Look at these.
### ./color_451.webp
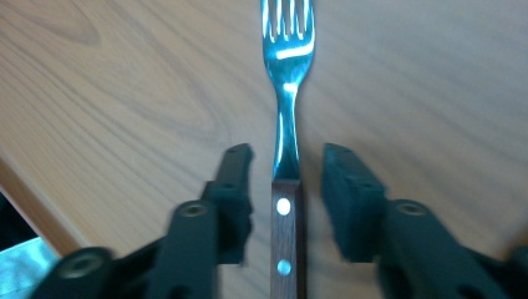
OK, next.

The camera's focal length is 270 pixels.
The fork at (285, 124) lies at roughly 123 millimeters from the camera.
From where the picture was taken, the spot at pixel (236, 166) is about 86 millimeters away.
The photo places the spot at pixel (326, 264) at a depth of 123 millimeters.
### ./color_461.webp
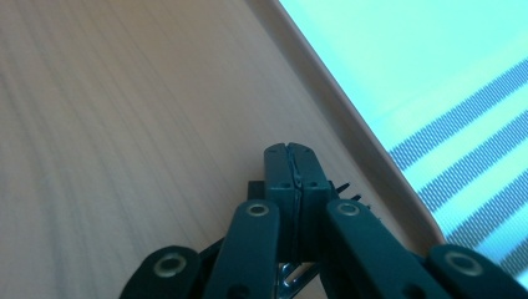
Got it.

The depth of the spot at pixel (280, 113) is 125 millimeters.
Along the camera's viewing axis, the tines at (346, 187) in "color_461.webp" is 119 millimeters out.
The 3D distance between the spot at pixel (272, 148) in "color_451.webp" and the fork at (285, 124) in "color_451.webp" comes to 14 millimeters.
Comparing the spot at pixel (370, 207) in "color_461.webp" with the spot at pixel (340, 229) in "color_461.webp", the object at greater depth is the spot at pixel (370, 207) in "color_461.webp".
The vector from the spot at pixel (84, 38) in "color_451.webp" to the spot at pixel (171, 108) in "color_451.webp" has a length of 77 millimeters.
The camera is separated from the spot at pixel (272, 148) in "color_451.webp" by 130 millimeters.
